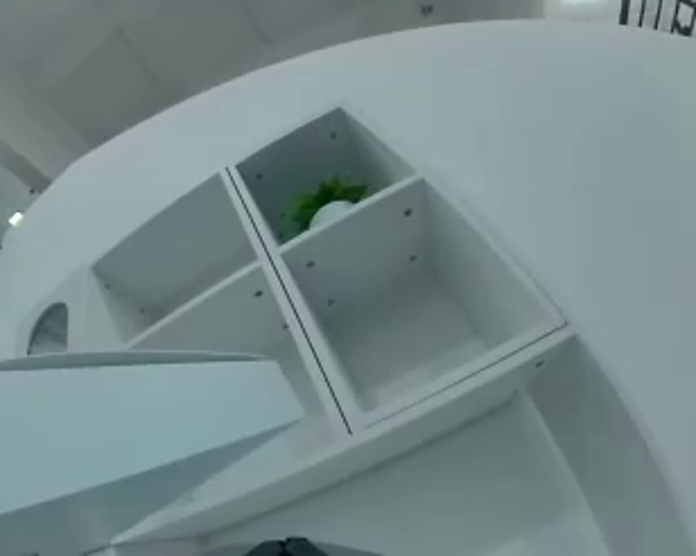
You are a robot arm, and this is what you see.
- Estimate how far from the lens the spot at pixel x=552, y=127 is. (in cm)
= 90.0
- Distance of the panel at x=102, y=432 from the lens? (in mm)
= 112
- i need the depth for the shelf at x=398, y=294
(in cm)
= 71.6
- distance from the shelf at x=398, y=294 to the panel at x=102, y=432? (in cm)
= 64.0
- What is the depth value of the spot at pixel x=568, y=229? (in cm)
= 71.5
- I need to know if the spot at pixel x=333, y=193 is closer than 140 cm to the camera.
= Yep.
